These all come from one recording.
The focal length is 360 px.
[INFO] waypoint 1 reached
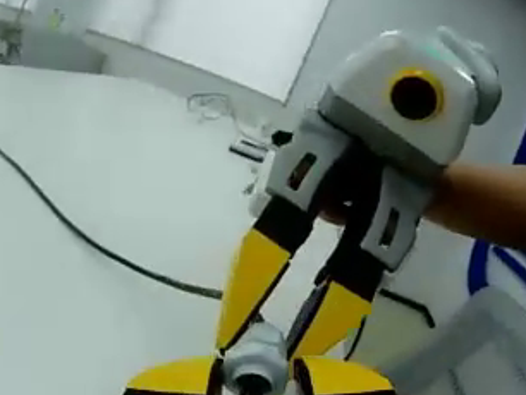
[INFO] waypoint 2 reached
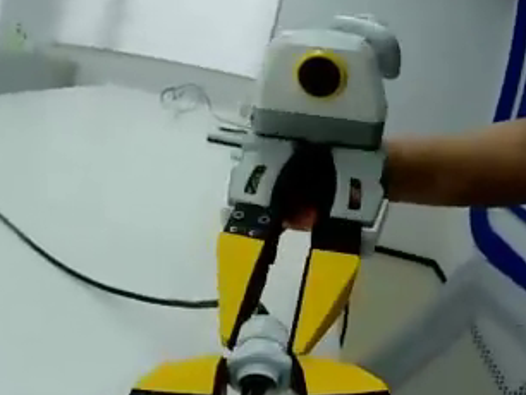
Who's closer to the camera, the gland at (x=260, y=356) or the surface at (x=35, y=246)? the gland at (x=260, y=356)
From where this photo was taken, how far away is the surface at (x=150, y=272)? 1.3 feet
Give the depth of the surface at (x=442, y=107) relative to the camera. 7.1 feet
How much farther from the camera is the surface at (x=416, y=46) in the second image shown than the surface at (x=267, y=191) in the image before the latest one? 6.3 feet
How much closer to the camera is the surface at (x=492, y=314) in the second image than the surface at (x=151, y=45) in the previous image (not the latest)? 7.2 feet
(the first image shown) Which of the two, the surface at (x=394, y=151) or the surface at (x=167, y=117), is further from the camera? the surface at (x=167, y=117)
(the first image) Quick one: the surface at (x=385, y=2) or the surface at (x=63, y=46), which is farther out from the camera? the surface at (x=385, y=2)
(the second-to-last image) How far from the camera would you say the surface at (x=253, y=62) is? 7.7 feet
